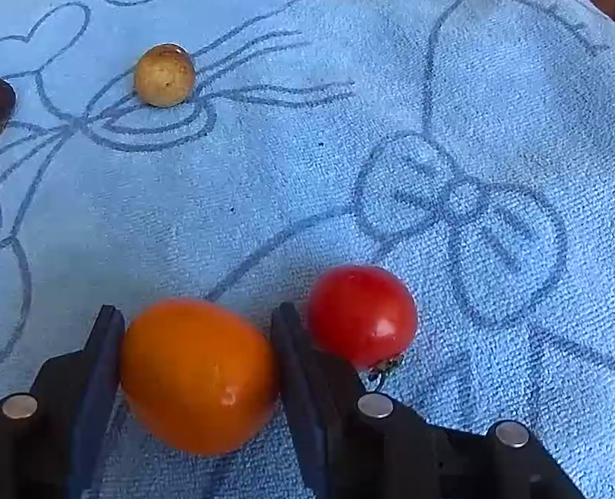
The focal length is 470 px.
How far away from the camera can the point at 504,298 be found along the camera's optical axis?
0.414 feet

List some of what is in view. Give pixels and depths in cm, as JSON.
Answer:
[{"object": "orange fruit", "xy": [199, 376], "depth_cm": 9.7}, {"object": "blue towel", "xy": [429, 122], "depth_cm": 16.4}, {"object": "red tomato", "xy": [362, 316], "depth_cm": 11.2}]

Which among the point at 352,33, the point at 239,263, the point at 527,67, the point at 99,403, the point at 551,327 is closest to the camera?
the point at 99,403

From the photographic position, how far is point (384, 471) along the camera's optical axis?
0.227 ft

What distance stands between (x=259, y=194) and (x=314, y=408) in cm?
8.8

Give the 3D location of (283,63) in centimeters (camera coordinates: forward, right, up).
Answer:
(19.1, -0.8, 8.0)

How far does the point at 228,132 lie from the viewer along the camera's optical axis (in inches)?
6.80

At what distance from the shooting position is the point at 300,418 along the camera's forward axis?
0.090 meters

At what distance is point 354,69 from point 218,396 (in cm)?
14.2

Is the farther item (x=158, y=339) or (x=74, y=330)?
(x=74, y=330)

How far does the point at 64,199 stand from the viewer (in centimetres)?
15.9

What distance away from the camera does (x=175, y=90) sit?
0.174 m

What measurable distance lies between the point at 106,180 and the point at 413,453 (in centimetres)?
14.3

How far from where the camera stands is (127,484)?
11.0 cm

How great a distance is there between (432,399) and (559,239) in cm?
6.1

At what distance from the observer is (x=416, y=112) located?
0.167m

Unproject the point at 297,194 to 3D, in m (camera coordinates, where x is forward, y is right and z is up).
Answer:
(0.155, -0.003, 0.018)

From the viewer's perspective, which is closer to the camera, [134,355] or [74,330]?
[134,355]
